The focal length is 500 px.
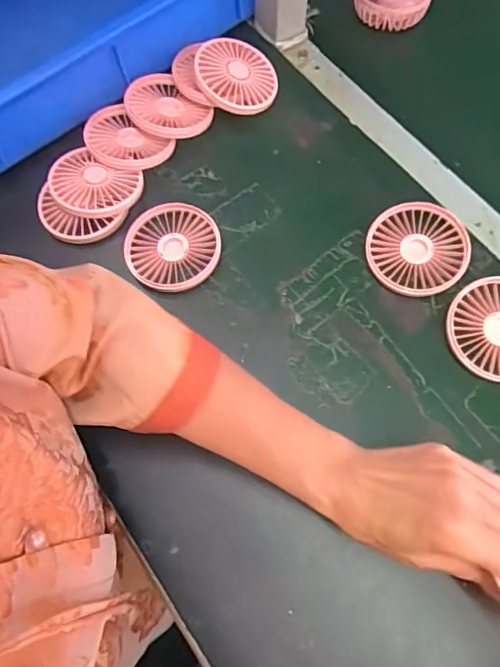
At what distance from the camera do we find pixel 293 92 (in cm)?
52.6

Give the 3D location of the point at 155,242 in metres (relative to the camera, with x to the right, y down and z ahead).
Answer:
(-0.090, -0.086, 0.469)

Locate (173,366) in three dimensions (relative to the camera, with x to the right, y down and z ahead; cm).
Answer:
(-5.0, 2.2, 32.7)

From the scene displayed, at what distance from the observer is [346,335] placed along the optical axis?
0.434 m

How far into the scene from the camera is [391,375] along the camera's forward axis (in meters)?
0.420

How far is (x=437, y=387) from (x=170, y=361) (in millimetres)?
227

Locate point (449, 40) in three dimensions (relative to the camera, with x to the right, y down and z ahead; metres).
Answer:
(0.305, -0.448, 0.763)

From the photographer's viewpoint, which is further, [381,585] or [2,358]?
[381,585]

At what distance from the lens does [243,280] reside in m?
0.457

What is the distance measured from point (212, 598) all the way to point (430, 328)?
0.280m

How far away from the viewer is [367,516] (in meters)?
0.310

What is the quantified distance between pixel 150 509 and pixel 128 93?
402mm

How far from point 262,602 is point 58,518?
178 mm

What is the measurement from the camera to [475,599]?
36.3 centimetres

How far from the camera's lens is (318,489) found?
32.7 cm

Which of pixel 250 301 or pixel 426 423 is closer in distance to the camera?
pixel 426 423

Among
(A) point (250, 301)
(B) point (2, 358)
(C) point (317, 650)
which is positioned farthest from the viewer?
(A) point (250, 301)

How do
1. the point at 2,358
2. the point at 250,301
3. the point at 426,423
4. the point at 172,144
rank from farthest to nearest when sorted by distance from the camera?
1. the point at 172,144
2. the point at 250,301
3. the point at 426,423
4. the point at 2,358

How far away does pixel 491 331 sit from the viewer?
416 mm

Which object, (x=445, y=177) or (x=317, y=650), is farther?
(x=445, y=177)

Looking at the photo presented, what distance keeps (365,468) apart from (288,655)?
15.6 cm

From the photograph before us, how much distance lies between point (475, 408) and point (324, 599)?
190mm

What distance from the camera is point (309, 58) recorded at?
21.32 inches
